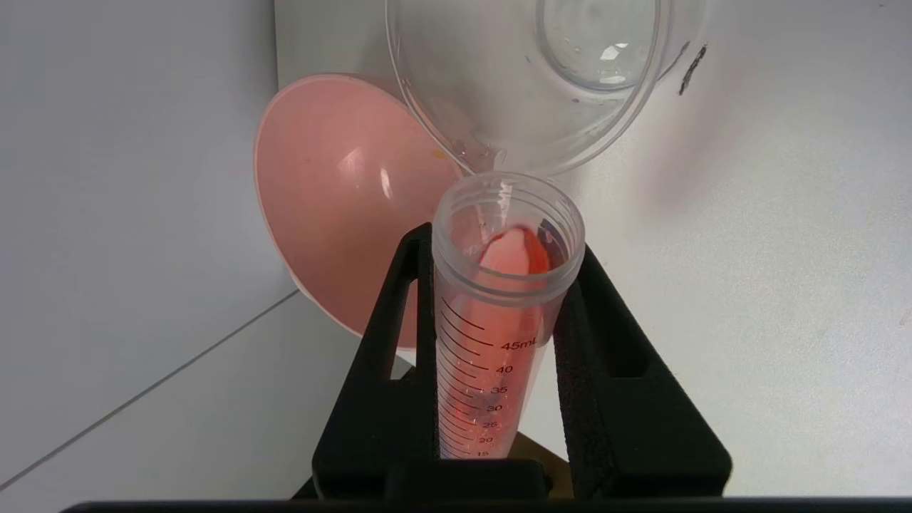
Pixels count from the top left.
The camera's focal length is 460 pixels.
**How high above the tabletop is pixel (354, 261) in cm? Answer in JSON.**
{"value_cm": 5}

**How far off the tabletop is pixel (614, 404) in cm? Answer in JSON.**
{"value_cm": 18}

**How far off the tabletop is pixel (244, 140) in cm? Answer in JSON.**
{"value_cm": 3}

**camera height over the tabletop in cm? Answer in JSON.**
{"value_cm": 23}

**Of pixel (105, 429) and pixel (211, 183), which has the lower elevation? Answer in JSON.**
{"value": "pixel (211, 183)"}

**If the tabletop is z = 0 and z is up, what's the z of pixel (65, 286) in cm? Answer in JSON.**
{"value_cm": 16}

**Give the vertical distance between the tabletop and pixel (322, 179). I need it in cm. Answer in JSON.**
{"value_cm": 4}

